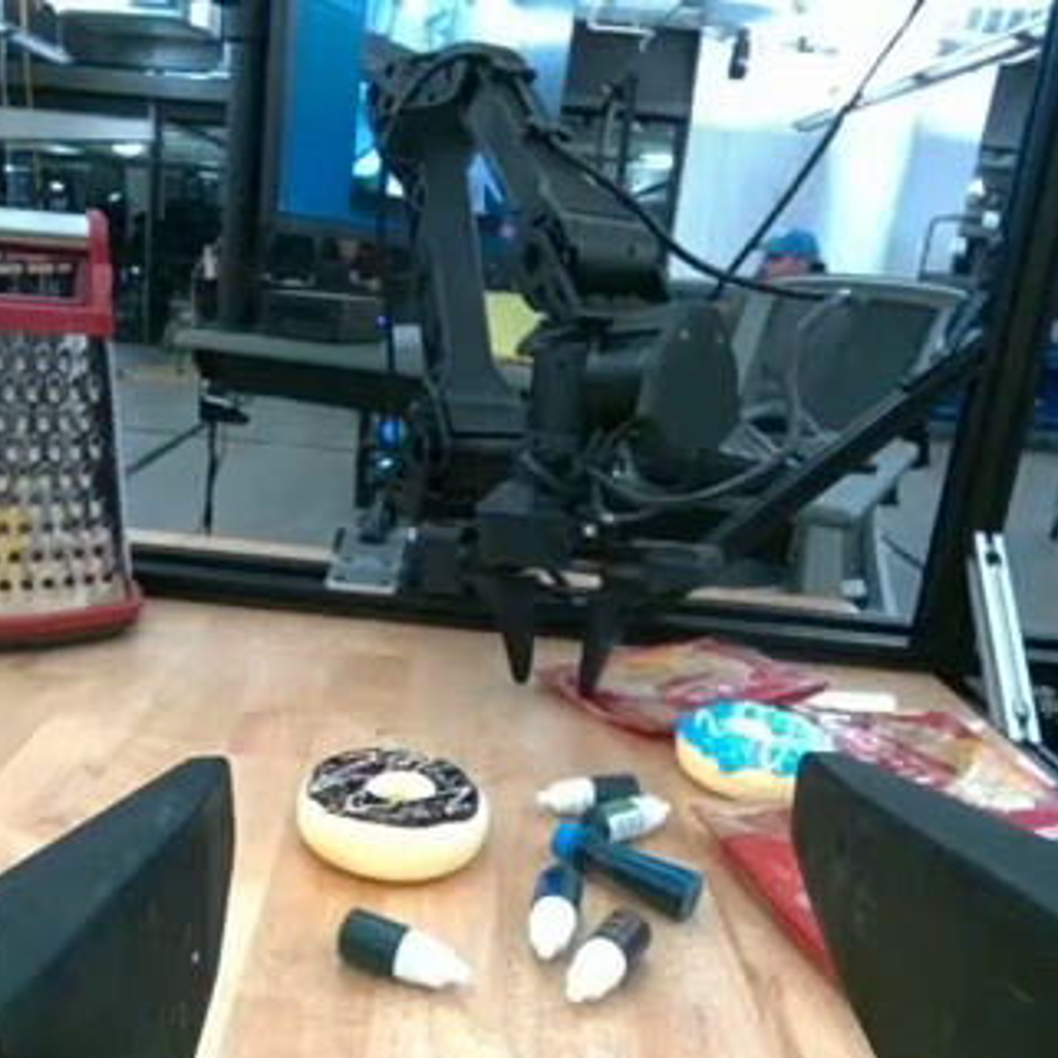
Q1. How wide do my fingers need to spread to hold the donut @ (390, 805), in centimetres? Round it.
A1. 8cm.

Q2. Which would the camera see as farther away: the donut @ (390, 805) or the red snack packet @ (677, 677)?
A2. The red snack packet.

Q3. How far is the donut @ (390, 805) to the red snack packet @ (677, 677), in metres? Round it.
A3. 0.29m.

